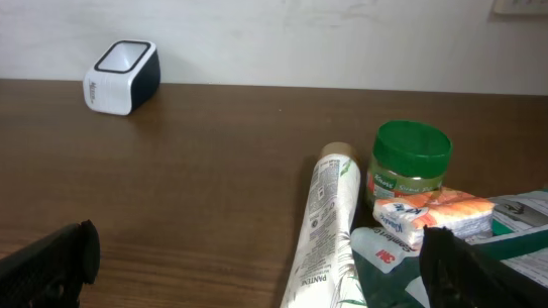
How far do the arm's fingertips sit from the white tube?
5.7 in.

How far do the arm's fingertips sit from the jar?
9.7 in.

